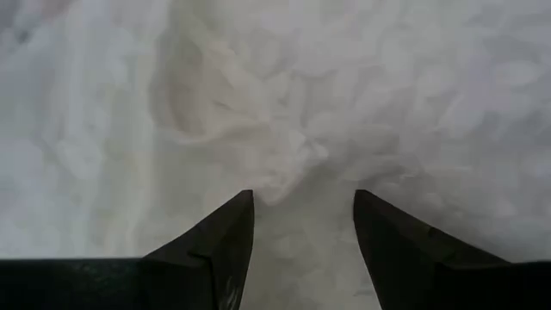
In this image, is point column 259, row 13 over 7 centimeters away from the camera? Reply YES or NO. YES
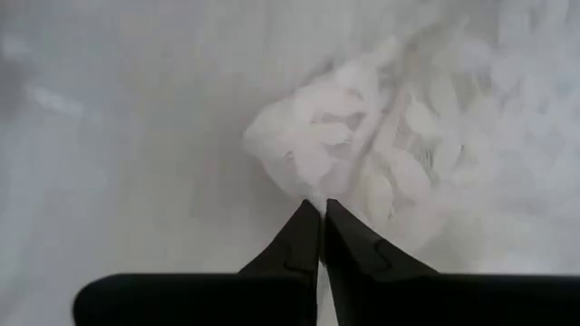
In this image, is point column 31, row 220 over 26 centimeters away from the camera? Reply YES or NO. NO
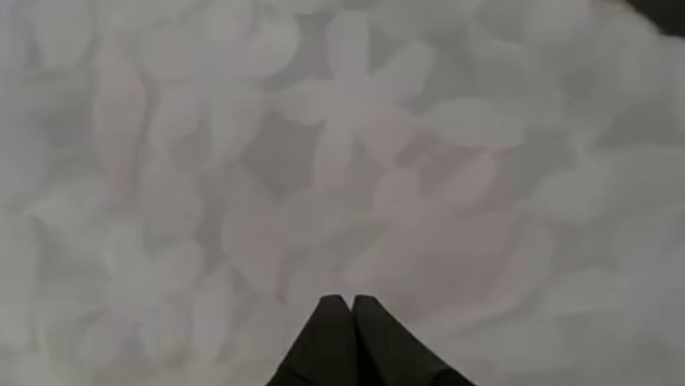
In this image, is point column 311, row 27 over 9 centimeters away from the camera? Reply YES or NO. YES
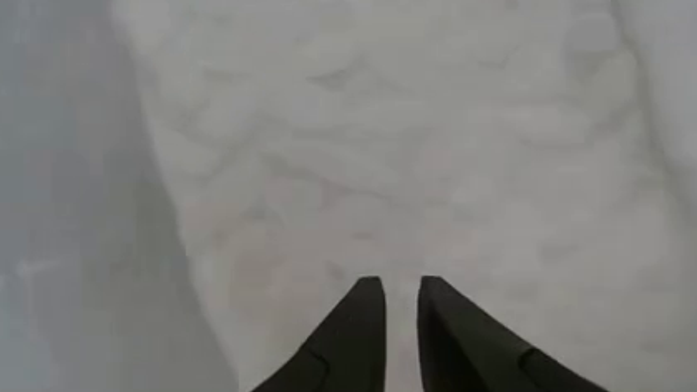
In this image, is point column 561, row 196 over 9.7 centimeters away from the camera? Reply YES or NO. YES
